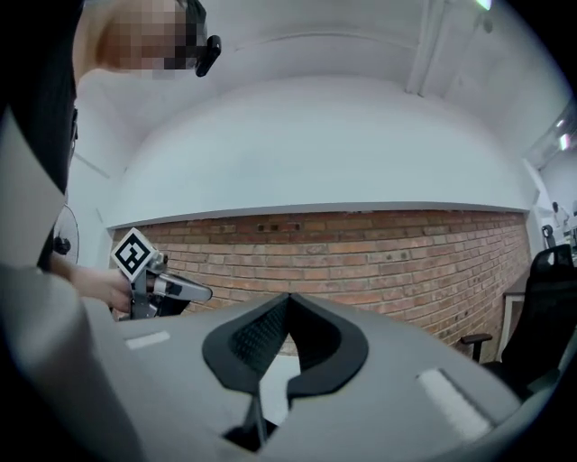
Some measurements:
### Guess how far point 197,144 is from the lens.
around 82.7 cm

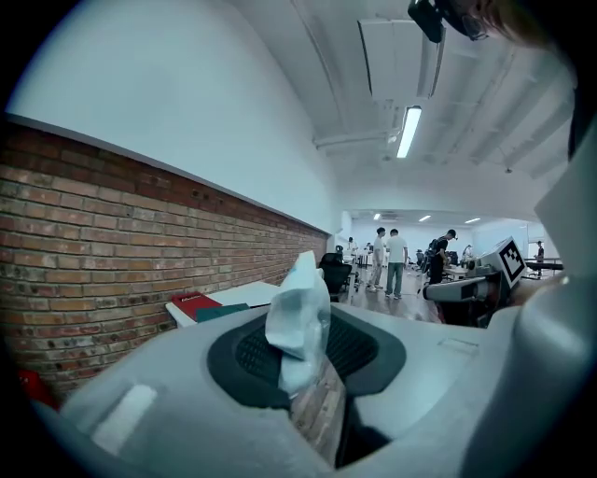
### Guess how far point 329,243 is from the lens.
around 362.5 cm

